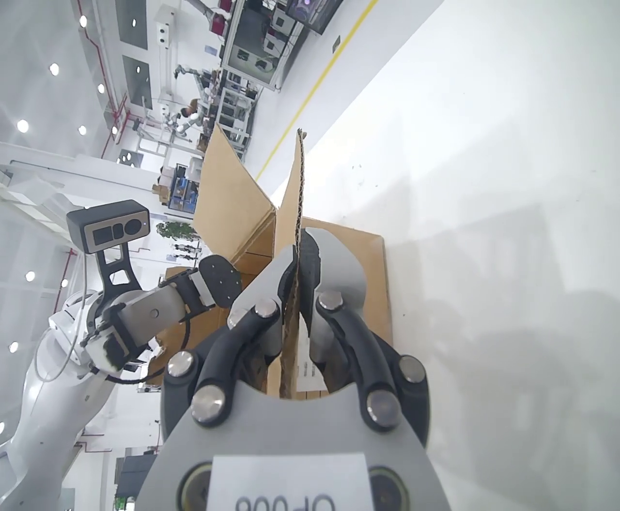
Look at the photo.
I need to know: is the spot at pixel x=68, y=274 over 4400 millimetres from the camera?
Yes.
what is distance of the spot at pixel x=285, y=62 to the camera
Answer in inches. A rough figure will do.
Around 117 inches.
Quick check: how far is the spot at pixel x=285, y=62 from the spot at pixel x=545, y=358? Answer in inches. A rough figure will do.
Around 150 inches.
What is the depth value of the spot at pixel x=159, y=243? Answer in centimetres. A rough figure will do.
Around 633 centimetres.
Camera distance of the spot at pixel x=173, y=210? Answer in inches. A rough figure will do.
Around 226 inches.
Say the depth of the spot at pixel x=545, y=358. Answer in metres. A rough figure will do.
Around 0.15 metres.
